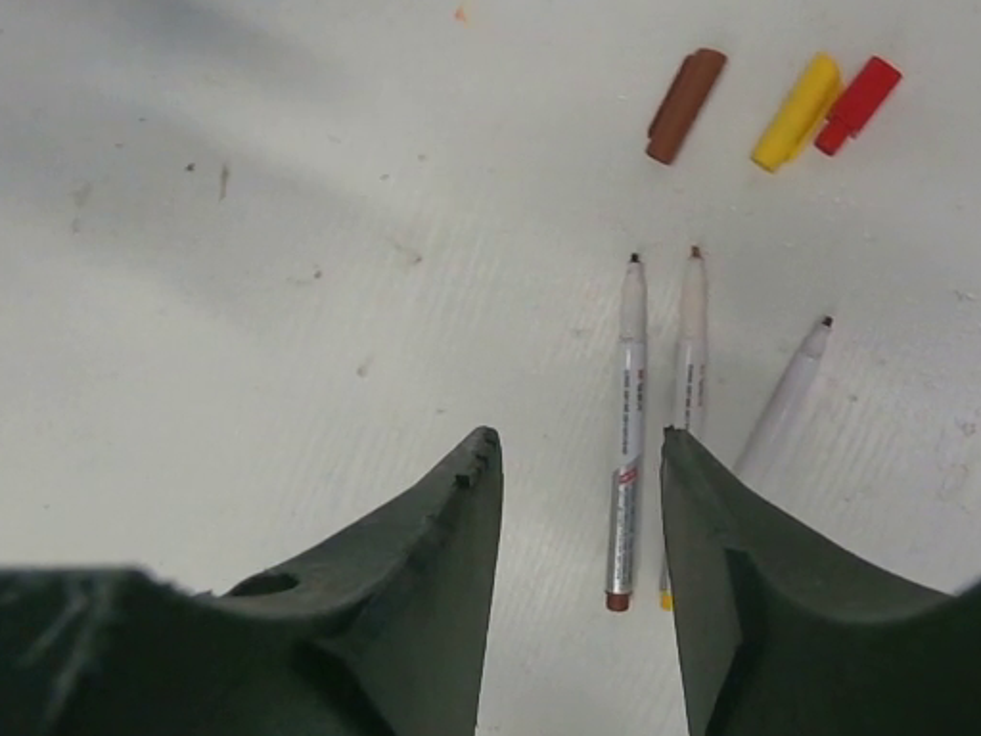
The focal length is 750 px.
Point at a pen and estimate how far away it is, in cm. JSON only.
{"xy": [627, 480], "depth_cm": 27.9}
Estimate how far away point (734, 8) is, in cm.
26.7
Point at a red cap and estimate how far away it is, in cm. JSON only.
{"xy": [878, 77], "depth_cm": 24.9}
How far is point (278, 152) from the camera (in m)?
0.300
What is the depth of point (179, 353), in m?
0.311
